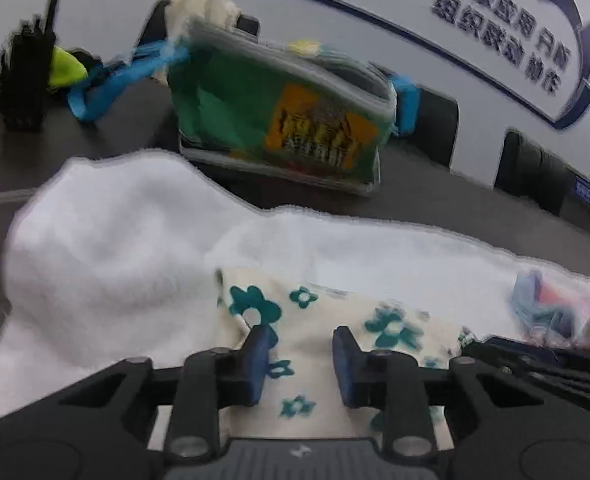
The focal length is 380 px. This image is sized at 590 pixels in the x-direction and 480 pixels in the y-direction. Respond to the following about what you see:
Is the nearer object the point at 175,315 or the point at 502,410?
the point at 502,410

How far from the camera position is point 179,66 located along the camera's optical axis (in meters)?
0.410

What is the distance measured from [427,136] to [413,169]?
0.848m

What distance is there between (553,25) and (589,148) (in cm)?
135.8

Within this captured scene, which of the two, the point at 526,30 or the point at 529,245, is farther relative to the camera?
the point at 526,30

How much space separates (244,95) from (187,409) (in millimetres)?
392

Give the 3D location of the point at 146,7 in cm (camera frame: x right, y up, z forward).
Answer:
(-89.9, 140.0, 183.5)

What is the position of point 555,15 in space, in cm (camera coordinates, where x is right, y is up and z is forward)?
(209.0, 182.9, 209.5)

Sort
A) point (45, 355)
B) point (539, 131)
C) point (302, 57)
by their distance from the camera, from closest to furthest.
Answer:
point (45, 355) < point (302, 57) < point (539, 131)

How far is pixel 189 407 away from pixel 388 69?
2.615 metres

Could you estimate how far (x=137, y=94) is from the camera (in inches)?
22.80

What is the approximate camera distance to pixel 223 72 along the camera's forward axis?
0.392m

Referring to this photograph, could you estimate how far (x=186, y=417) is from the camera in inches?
2.68

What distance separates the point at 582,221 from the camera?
2.098m

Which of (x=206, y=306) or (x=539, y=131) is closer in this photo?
(x=206, y=306)

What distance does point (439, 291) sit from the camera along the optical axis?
34.3 cm

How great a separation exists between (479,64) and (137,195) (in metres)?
2.872

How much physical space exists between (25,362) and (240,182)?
1.023 ft

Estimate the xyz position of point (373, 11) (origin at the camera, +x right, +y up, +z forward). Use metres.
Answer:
(0.497, 1.466, 2.070)

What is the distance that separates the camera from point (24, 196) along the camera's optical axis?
25.2cm

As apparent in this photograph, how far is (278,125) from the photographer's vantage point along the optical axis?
0.428 m

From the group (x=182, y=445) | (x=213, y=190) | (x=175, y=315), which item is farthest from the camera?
(x=213, y=190)

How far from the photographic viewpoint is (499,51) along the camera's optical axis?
2.279 metres
